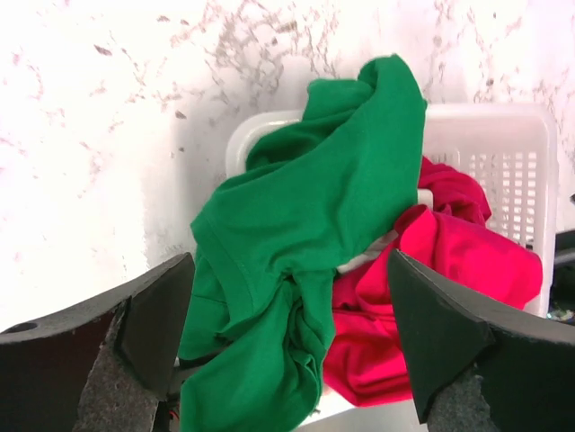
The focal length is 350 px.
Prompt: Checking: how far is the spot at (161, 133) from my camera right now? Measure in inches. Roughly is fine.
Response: Around 14 in.

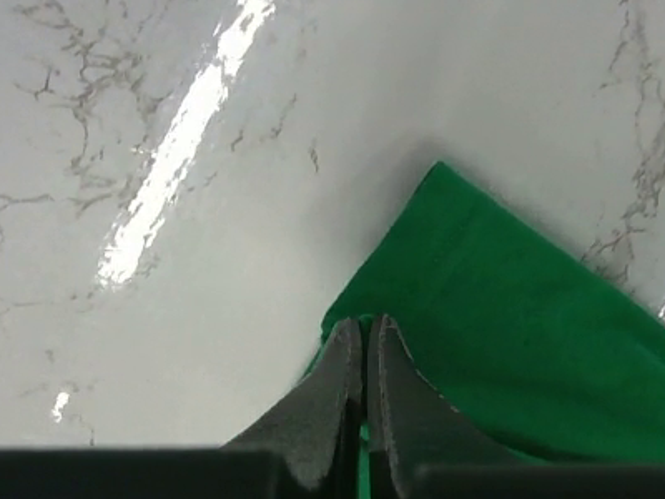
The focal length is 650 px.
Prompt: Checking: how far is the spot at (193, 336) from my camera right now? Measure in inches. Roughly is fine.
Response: Around 8 in.

